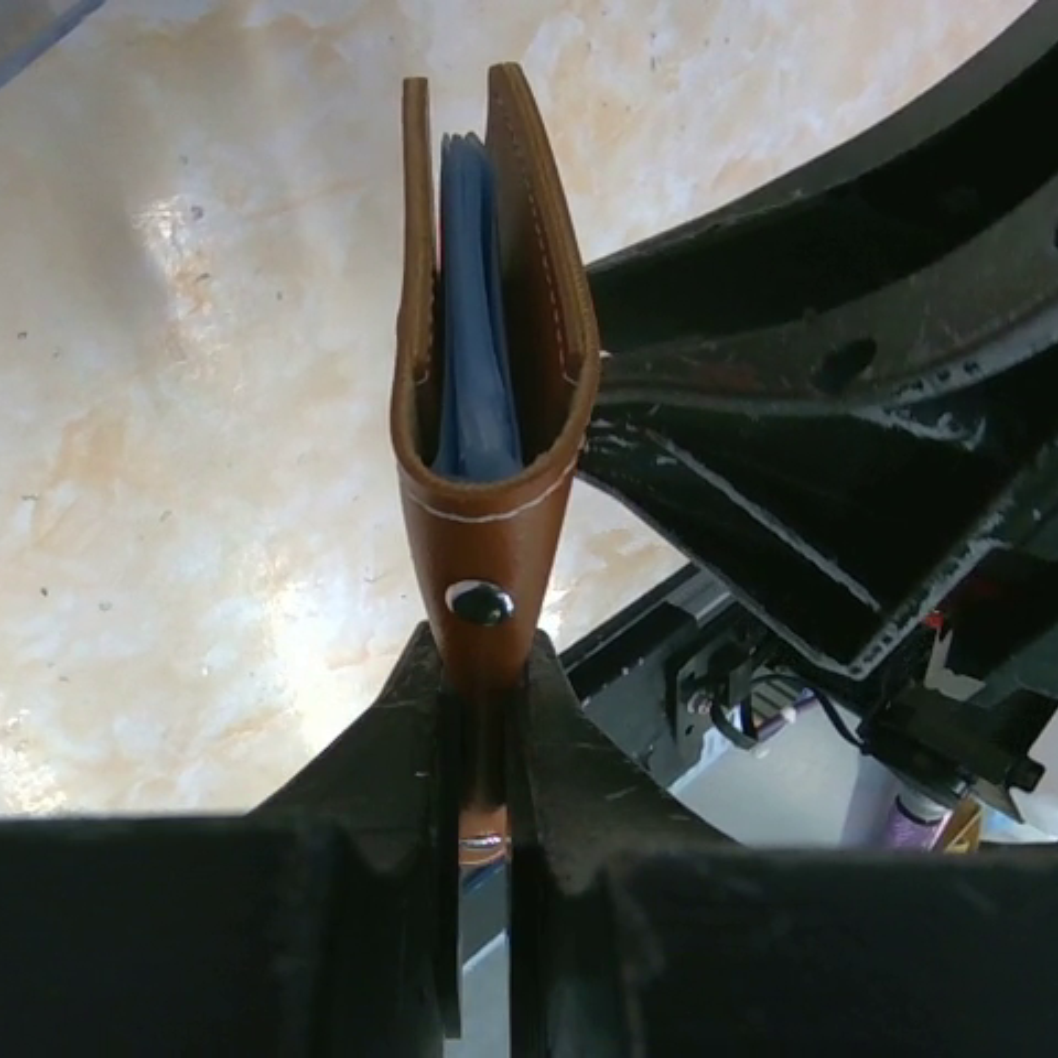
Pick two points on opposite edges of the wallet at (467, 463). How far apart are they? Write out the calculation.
True size ≈ 1.6 cm
Edges: (397, 461), (573, 468)
Size in the image = √((573 - 397)² + (468 - 461)²) = 176 px
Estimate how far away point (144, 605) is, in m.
0.259
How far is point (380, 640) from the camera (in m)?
0.329
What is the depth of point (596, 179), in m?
0.296
